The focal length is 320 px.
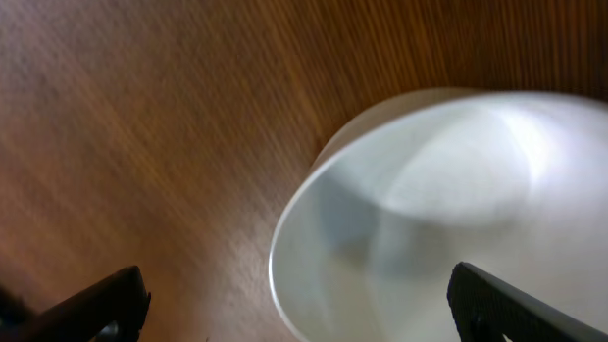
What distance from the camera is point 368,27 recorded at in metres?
0.108

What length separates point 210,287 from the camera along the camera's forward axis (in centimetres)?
17.7

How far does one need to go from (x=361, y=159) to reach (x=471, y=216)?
0.058 metres

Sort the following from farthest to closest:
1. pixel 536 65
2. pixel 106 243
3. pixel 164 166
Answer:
pixel 106 243, pixel 164 166, pixel 536 65

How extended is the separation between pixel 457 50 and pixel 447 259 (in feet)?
0.320

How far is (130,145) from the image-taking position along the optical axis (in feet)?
0.445

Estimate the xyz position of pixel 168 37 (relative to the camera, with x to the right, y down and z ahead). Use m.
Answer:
(-0.049, -0.048, 0.113)

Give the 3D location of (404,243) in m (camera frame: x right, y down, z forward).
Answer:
(0.048, 0.035, 0.153)

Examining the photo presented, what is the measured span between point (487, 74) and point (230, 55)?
0.093m

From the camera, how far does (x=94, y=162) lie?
141mm

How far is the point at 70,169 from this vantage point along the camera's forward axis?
143 mm

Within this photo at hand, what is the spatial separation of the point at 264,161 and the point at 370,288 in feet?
0.274

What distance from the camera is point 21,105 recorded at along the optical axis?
0.129m

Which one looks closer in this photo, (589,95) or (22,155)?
(589,95)

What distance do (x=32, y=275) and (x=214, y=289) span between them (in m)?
0.106

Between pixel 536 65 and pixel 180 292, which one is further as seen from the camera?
pixel 180 292

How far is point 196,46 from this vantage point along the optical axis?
114mm

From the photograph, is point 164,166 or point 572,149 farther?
point 164,166

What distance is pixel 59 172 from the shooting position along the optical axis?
0.145 m

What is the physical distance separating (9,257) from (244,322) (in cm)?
13.6

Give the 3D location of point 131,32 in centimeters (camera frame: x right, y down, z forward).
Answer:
(-6.2, -5.0, 11.3)

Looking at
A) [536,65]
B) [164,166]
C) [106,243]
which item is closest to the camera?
[536,65]

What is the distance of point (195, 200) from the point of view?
0.486 feet
